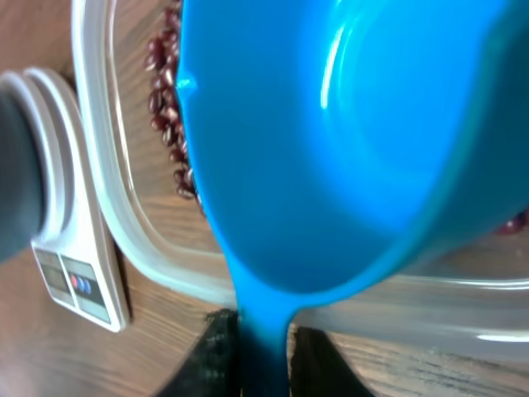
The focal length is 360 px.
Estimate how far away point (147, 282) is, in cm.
27.0
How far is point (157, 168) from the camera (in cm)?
23.6
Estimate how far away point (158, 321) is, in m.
0.27
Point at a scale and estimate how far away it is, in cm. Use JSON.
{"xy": [72, 244], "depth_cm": 29.4}
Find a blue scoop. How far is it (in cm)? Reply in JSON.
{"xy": [363, 130], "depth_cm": 11.3}
